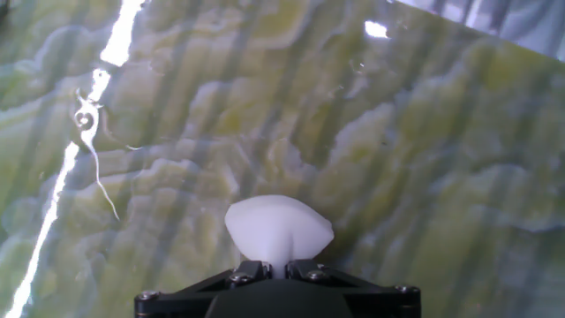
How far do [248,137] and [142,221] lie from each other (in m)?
0.10

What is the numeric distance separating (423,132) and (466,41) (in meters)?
0.07

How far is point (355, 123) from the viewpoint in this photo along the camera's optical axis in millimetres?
276

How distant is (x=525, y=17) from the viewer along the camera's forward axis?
0.27m

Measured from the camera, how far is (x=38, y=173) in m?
0.30

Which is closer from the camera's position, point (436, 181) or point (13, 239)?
point (436, 181)

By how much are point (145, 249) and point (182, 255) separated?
0.03m

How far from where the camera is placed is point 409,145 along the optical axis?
0.27 meters

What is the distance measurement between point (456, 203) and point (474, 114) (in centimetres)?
6.1

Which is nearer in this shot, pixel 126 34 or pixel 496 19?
pixel 496 19

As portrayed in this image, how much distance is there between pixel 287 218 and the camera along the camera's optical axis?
7.68 inches

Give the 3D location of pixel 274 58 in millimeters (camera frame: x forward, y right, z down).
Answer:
(280, -8, -68)

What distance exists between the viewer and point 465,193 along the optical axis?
0.27 metres

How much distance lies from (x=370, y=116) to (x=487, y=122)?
0.253 feet

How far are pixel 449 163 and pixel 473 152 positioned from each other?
1.7 cm

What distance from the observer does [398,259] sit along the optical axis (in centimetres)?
27.3

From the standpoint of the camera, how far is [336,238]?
0.28 metres

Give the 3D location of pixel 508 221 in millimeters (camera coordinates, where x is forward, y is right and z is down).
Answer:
(267, 149, 44)

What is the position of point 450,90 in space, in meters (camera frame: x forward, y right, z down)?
(0.270, 0.112, -0.044)

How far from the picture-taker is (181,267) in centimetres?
28.7
